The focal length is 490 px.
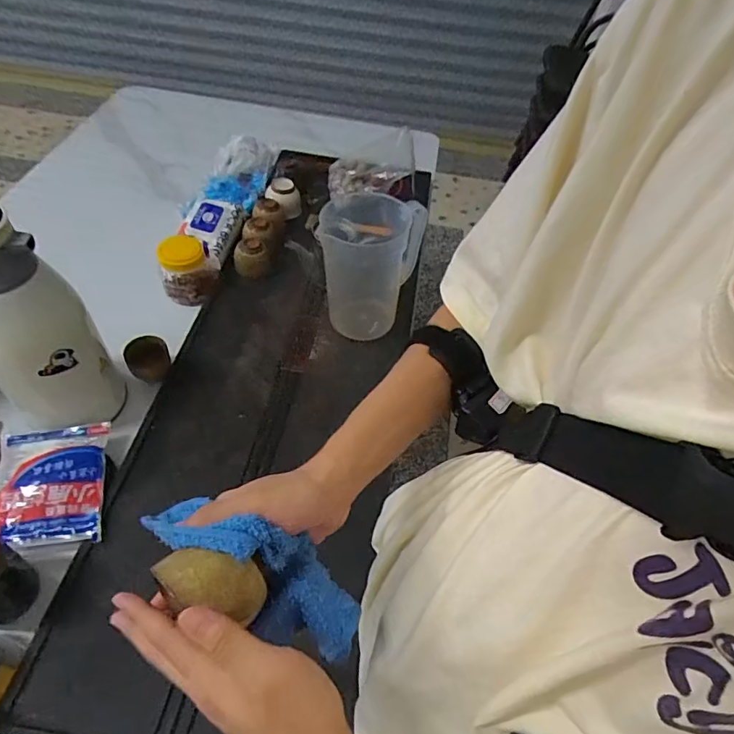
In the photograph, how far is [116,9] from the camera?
37.6 centimetres

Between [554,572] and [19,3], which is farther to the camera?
[19,3]

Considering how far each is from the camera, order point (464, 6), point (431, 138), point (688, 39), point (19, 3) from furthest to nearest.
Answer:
point (431, 138) → point (464, 6) → point (19, 3) → point (688, 39)

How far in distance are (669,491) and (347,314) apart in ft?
2.470

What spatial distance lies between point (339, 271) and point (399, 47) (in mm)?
320

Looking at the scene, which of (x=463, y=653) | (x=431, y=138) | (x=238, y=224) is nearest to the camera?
(x=463, y=653)

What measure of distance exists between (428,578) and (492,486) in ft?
0.273

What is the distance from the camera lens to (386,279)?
89.5 cm

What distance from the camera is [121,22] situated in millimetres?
393

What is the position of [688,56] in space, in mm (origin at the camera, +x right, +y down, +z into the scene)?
(131, -125, 215)

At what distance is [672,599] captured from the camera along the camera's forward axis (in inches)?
7.71

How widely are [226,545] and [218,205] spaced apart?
2.866 feet

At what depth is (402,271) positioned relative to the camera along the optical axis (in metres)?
0.852

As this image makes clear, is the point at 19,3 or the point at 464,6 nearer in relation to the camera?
the point at 19,3

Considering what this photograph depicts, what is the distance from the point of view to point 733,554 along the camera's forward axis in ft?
0.544

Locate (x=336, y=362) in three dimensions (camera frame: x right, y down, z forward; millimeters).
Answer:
(-52, -5, 842)

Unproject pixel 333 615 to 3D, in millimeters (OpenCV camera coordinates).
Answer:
(-24, 174, 330)

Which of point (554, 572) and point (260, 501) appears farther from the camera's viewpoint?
point (260, 501)

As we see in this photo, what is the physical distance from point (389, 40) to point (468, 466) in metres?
0.544

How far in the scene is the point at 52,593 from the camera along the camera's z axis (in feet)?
1.840

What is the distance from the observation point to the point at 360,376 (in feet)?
2.699

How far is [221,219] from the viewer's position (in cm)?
99.2

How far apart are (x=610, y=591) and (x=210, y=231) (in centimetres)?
92.8
